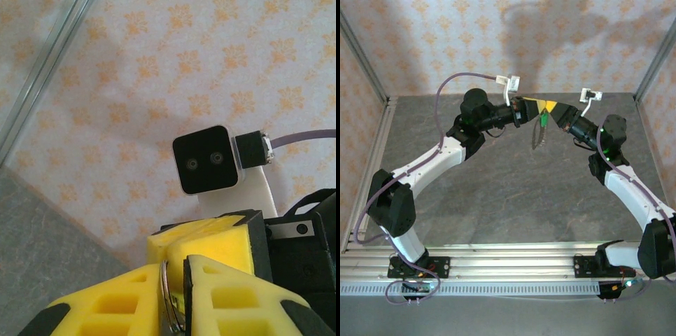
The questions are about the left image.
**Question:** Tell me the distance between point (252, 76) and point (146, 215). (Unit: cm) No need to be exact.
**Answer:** About 40 centimetres.

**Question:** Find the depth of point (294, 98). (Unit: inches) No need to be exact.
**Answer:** About 22 inches.

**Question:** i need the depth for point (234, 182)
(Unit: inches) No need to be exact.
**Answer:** About 7 inches.

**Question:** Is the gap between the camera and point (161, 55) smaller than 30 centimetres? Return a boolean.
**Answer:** False

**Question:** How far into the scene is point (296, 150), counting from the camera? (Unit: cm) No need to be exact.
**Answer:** About 59 centimetres.

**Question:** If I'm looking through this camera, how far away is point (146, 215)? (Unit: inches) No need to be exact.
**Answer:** About 27 inches.

